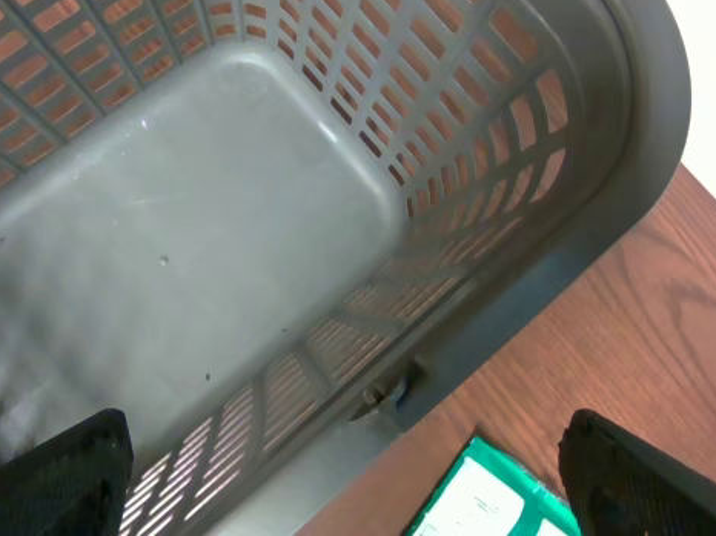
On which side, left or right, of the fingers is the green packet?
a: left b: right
b
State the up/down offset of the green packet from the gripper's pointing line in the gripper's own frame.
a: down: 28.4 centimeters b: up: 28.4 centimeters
a
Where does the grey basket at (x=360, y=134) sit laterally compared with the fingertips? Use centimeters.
right: 1.3 centimeters
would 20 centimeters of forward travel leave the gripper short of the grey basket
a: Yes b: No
a
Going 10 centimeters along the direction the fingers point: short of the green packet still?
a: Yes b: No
a
